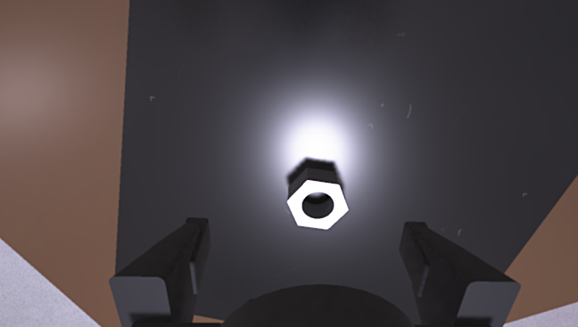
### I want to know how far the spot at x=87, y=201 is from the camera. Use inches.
11.6 inches

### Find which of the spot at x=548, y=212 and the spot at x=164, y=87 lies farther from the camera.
the spot at x=548, y=212

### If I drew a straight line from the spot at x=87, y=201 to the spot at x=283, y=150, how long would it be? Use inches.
6.4 inches

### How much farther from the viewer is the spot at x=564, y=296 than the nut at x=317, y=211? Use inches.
2.1 inches

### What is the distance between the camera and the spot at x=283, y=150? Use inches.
10.5 inches

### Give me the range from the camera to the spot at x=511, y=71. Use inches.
9.4 inches

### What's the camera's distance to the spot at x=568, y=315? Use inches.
51.1 inches

